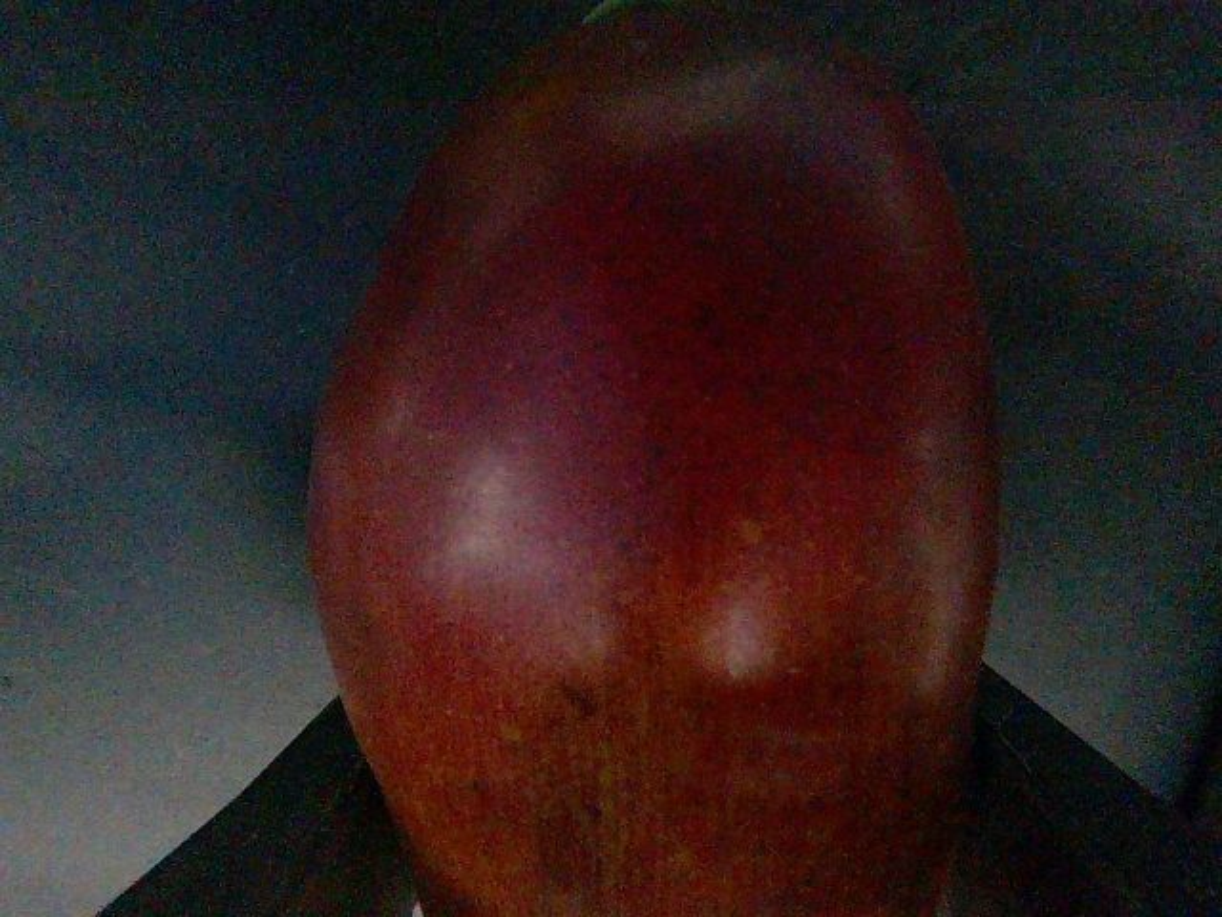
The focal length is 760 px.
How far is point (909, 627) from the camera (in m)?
0.06
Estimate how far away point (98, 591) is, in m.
0.11
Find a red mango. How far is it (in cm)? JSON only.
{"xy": [650, 497], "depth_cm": 6.0}
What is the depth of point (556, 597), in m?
0.06
